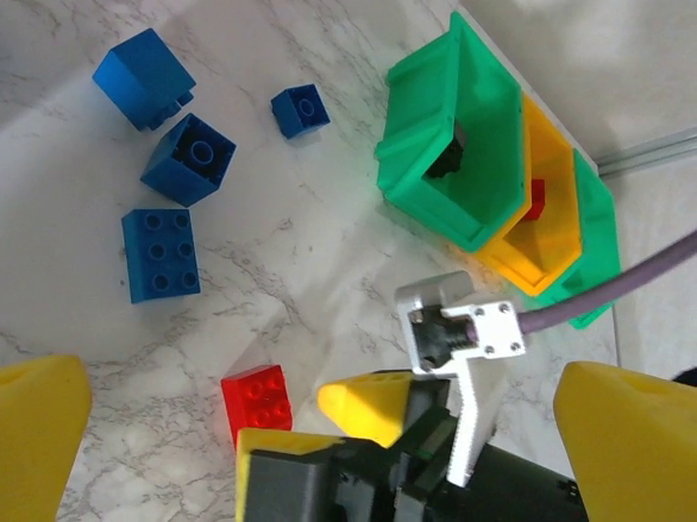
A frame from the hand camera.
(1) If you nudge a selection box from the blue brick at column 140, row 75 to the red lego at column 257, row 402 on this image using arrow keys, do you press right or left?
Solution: right
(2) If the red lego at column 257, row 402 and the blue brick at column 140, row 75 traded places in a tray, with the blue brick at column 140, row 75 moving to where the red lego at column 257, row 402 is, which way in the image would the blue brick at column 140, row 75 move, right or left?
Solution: right
